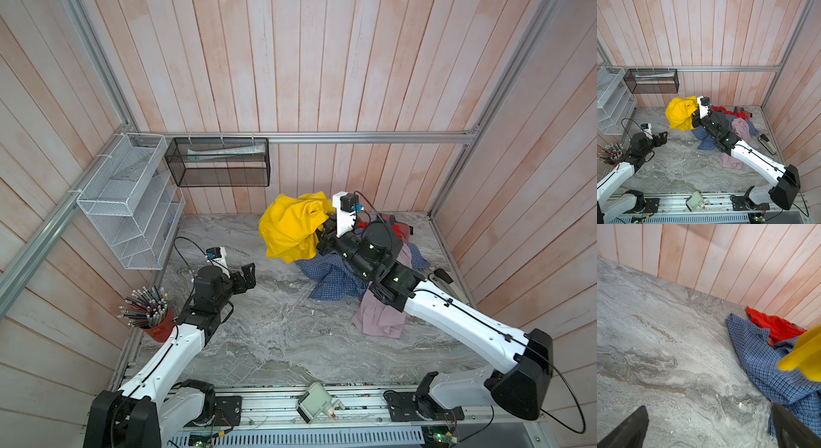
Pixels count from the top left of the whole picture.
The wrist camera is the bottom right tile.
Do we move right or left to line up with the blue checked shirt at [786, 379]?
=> right
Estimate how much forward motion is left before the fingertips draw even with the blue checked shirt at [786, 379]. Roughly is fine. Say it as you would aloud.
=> one hundred thirty-seven millimetres
